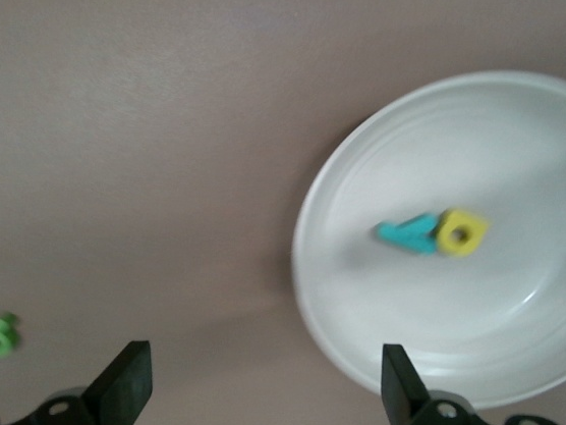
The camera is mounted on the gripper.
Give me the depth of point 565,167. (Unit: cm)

About 21.2 centimeters

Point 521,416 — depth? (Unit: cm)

About 10.0 centimeters

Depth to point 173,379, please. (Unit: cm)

About 29.3 centimeters

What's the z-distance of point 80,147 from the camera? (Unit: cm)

About 24.7 centimeters

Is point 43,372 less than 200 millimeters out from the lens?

No

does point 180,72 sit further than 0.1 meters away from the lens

Yes

